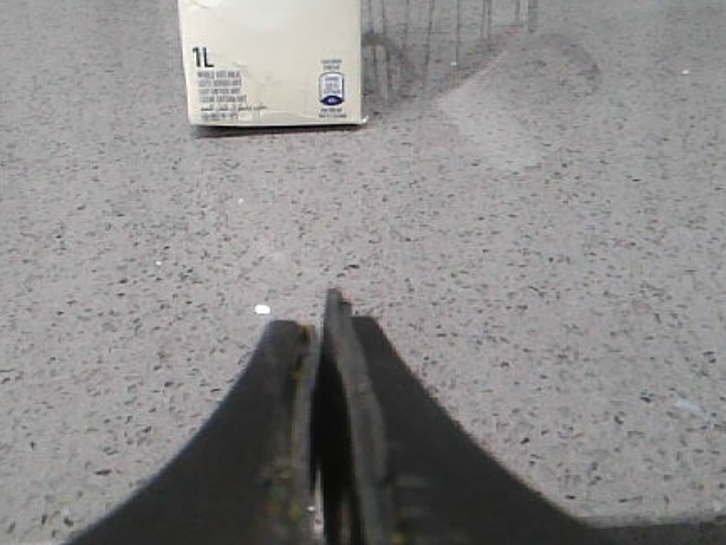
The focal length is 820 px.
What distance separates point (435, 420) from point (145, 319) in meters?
0.17

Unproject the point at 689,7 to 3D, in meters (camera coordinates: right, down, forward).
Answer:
(0.187, -0.152, 0.473)

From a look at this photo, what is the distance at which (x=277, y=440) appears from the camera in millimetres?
84

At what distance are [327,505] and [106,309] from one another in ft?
0.51

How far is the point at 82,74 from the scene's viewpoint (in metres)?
0.42

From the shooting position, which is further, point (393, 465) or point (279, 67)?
point (279, 67)

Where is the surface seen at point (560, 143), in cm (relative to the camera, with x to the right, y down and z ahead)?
(7.9, -5.2, 33.1)

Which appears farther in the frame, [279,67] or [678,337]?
[279,67]

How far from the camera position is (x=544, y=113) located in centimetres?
35.6

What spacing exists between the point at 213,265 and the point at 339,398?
0.551 ft

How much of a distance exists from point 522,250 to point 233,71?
141mm

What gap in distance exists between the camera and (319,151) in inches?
12.98

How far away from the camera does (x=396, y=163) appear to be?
319mm

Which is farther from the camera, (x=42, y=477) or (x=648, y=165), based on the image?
(x=648, y=165)

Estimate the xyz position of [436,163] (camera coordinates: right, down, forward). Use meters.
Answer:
(0.029, -0.042, 0.318)

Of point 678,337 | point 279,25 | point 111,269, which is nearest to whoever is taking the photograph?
point 678,337

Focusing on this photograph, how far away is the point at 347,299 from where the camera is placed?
0.25 meters

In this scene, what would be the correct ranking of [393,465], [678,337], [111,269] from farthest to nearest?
[111,269], [678,337], [393,465]

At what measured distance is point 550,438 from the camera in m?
0.20

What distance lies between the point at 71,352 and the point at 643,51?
1.046 feet

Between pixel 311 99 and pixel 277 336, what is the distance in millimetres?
239

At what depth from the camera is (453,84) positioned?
387mm

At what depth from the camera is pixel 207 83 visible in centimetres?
32.8
